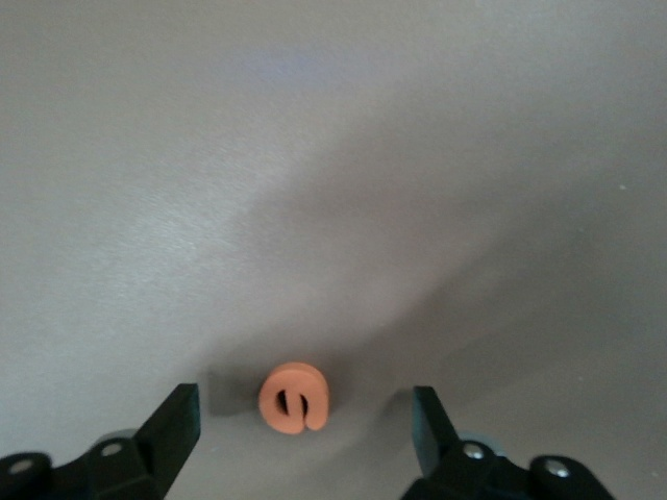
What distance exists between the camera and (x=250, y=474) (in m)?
0.16

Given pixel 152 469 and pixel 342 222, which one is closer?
pixel 152 469

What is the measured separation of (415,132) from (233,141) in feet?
0.22

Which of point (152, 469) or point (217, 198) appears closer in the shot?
point (152, 469)

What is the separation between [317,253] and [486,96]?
8.2 centimetres

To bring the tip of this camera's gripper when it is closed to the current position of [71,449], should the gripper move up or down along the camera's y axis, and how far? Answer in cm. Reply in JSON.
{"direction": "down", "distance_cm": 2.2}

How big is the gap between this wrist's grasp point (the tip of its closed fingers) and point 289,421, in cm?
1.6

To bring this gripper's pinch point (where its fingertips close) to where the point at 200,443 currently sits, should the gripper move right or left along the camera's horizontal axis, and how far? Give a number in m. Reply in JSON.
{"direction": "left", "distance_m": 0.044}

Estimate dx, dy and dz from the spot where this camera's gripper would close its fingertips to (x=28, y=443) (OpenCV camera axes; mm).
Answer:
(-116, 19, 1)

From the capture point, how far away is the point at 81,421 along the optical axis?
163 mm

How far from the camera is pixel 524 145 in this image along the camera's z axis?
143 mm

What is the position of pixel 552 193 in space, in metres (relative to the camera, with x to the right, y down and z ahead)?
(0.078, -0.021, 0.144)

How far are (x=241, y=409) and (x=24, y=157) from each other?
0.13 metres

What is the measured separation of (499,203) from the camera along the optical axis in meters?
0.15

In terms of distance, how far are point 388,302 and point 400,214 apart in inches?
1.32

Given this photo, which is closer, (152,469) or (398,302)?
(152,469)

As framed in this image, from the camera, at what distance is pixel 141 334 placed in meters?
0.16

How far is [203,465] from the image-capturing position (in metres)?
0.16

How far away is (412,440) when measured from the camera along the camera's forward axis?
0.16 metres

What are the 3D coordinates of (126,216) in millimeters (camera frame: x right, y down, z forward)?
(-80, -14, 153)

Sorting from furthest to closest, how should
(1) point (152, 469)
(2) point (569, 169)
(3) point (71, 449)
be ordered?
1. (3) point (71, 449)
2. (2) point (569, 169)
3. (1) point (152, 469)

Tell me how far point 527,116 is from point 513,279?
0.06 m

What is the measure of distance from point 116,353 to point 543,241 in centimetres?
16.9

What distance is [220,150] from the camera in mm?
148

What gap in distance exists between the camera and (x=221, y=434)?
16.1 centimetres

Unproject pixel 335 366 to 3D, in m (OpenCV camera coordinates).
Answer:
(0.000, 0.044, 0.156)

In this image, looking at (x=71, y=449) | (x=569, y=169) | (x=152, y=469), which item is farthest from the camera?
(x=71, y=449)
